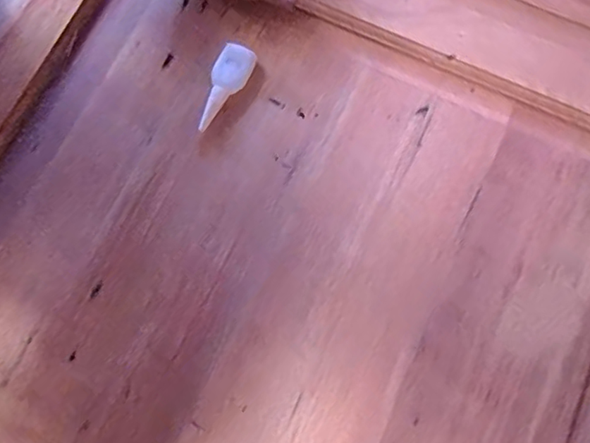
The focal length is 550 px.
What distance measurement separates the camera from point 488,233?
51.1 centimetres

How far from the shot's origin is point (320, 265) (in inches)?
19.58

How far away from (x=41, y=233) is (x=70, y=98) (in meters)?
0.136

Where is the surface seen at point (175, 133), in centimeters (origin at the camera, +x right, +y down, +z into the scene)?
(-11.5, -8.4, 51.8)

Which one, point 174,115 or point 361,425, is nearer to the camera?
point 361,425

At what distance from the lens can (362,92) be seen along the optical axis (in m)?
0.543

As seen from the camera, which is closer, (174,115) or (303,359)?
(303,359)

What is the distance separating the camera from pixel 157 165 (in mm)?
512

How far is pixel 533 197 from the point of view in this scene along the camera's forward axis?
1.701 ft

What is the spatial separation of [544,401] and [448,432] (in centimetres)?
8.9

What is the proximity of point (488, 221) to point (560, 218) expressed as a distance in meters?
0.066

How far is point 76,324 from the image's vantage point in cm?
47.2

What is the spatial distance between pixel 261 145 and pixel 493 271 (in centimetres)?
24.3

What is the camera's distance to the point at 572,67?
0.556 m

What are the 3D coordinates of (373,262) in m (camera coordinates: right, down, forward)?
(0.072, 0.038, 0.503)

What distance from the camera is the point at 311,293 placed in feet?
1.611

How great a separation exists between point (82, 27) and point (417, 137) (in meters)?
0.352

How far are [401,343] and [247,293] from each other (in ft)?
0.466

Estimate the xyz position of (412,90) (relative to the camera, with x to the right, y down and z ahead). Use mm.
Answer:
(116, -130, 547)

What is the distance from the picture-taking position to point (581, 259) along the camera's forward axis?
504 mm

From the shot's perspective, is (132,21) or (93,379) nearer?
(93,379)
